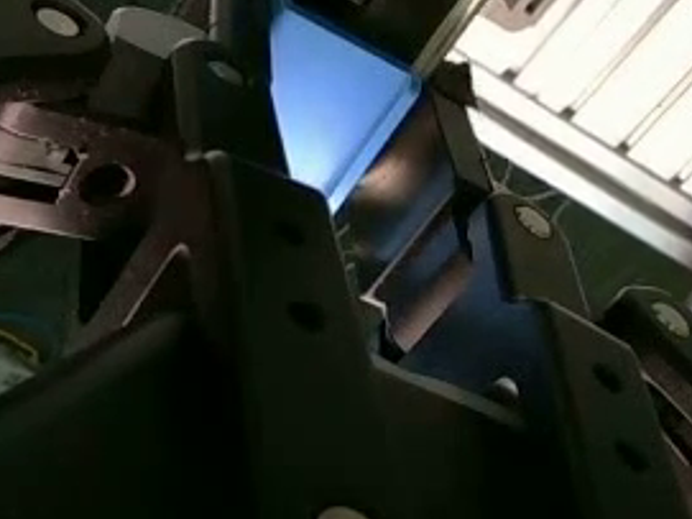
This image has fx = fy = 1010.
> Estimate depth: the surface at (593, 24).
Somewhere near 51 cm.
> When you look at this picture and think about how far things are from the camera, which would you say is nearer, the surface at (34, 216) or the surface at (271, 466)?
the surface at (271, 466)
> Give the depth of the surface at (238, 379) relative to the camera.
It's roughly 8 cm from the lens.
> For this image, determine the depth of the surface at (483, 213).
Around 12 cm.
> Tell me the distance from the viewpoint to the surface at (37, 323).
About 161 cm.
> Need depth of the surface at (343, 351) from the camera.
Looks like 8 cm.
